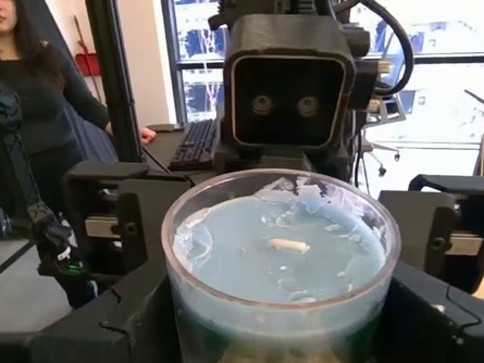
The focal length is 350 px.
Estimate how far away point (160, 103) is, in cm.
298.1
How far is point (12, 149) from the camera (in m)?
0.610
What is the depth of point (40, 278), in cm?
207.2
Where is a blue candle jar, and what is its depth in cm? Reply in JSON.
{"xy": [282, 242], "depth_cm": 8.1}
